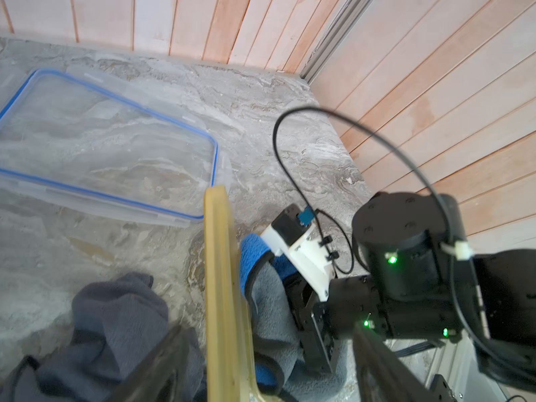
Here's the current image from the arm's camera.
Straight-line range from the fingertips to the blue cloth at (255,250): 124 millimeters.
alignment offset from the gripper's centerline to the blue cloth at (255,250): Left by 15 millimeters, then down by 47 millimeters.
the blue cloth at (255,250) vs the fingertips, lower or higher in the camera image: Higher.
